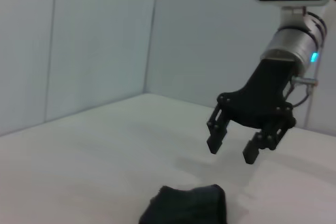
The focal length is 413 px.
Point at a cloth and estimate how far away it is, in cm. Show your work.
Location: (186, 213)
Edges: (145, 210), (226, 210)
Size in pixels = 226 - 145 = 81 px
Real size: about 9.6 cm
Depth = focal length * real size / size in pixels = 413 * 9.6 / 81 = 48.9 cm
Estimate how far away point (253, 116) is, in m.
0.469
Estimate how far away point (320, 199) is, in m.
0.573
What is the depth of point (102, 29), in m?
0.856
